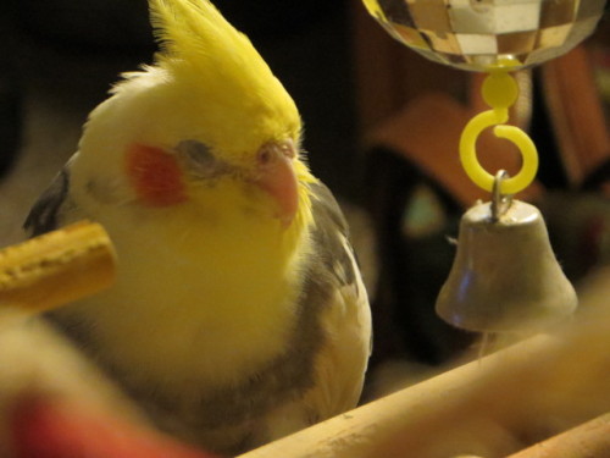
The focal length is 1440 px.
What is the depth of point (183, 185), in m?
0.30
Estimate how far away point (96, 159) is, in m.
0.31
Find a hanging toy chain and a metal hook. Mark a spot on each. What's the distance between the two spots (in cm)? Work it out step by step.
Hanging toy chain: at (498, 117), depth: about 27.5 cm
Metal hook: at (499, 197), depth: about 27.7 cm
Gap across the image: about 1.5 cm
Depth gap = 27.7 - 27.5 = 0.2 cm
Total distance = sqrt(gap across the image^2 + depth gap^2) = sqrt(1.5^2 + 0.2^2) = 1.5 cm
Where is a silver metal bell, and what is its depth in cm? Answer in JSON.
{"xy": [504, 272], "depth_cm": 27.7}
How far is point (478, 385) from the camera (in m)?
0.26
